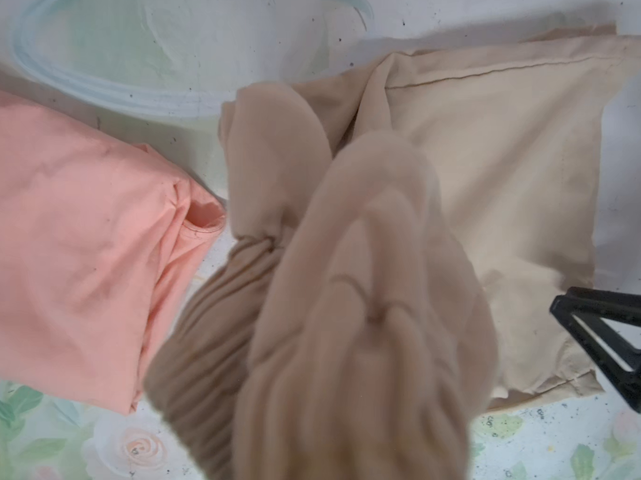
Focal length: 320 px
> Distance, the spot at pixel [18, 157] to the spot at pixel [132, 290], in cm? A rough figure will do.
About 12 cm, straight-line.
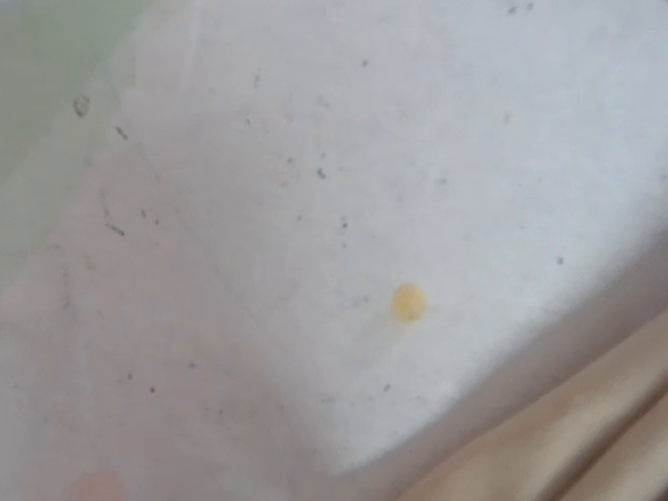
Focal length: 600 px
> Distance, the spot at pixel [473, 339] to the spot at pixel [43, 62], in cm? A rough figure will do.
About 8 cm, straight-line.
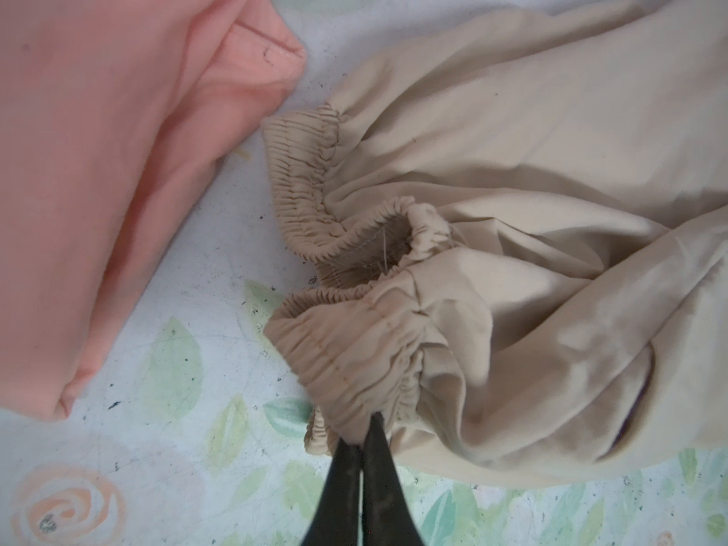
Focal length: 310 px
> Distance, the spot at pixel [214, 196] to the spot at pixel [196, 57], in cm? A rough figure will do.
About 6 cm, straight-line.
